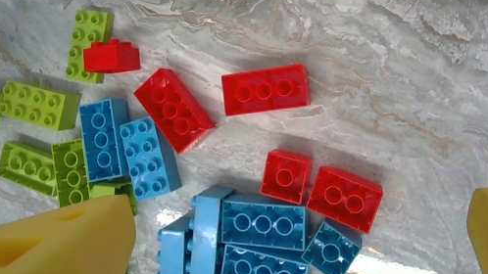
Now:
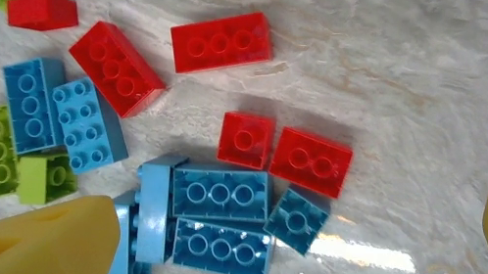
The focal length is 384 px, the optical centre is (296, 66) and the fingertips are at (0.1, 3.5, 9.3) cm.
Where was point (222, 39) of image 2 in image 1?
[266, 87]
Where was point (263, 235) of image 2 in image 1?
[300, 263]
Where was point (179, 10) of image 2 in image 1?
[228, 57]
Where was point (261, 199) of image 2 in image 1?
[299, 230]
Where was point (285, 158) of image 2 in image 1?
[321, 194]
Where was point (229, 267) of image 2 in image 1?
out of view
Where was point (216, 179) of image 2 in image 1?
[259, 210]
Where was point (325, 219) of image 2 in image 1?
[357, 251]
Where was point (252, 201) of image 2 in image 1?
[291, 232]
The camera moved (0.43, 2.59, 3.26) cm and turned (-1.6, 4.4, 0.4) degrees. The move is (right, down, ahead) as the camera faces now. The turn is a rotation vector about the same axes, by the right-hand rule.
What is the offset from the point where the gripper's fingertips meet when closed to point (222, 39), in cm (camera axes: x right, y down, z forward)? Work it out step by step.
In image 1: (266, 87)
Lens distortion: small
Corrected for the turn = (266, 87) rotated by (1.6, -4.4, -0.4) degrees = (236, 77)
Parallax in y = 77 - 39 = 38 px
Pixels from centre = 77 - 66 = 11 px
Depth = (focal length * move down - pixels from centre * move ahead) / parallax = (384 * 2.59 - 11 * 3.26) / 38 = (994.56 - 35.86) / 38 = 958.7 / 38 = 25.2 cm
Right of the camera = (x - centre x) * depth / focal length = (222 - 296) * 25.2 / 384 = -4.9 cm
Down from the camera = (y - centre y) * depth / focal length = (39 - 66) * 25.2 / 384 = -1.8 cm
From the fingertips = (right, down, depth) - fingertips = (-4.9, -1.8, 25.2) - (0.1, 3.5, 9.3) = (-5.0, -5.3, 15.9) cm
Between the fingers? no
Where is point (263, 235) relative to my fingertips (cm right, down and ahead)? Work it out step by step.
In image 1: (300, 263)
Lens distortion: small, but the parallax is too slight for a reliable depth
Estimated depth ~ 24.2 cm
Right of the camera ~ -2.1 cm
Down from the camera ~ 10.8 cm
From the fingertips = (right, down, depth) - fingertips = (-2.1, 10.8, 24.2) - (0.1, 3.5, 9.3) = (-2.2, 7.3, 14.9) cm
Between the fingers? no
